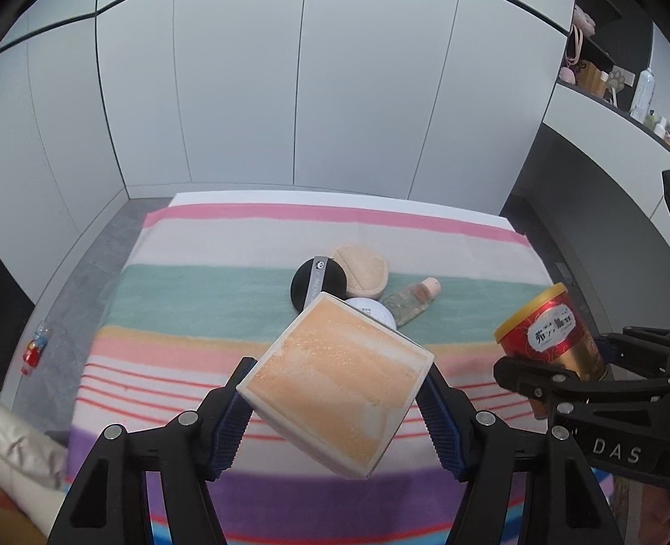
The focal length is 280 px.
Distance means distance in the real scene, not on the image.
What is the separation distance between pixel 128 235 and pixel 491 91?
1511mm

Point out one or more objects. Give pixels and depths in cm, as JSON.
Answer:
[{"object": "striped cloth", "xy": [191, 312], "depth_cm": 23.2}, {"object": "orange box", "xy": [337, 386], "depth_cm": 8.3}]

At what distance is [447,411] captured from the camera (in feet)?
0.247

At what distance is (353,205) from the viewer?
36.7 centimetres

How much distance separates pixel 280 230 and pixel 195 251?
0.101 meters

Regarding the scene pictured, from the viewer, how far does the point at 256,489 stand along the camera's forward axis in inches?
5.55

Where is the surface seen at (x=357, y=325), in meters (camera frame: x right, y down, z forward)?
(0.008, 0.019, 0.097)

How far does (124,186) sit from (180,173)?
379 millimetres

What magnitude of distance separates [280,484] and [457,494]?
0.439ft

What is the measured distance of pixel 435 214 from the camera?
37.8cm

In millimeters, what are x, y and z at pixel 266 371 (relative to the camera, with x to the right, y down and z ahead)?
(-23, 32, 85)

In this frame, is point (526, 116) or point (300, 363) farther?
point (526, 116)

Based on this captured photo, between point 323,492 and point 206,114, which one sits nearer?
point 323,492

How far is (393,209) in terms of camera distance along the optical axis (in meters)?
0.372

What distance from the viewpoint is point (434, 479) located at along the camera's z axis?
0.504 ft

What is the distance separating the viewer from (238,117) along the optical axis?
86.5cm

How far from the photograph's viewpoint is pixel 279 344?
92 millimetres

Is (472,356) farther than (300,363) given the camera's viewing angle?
Yes
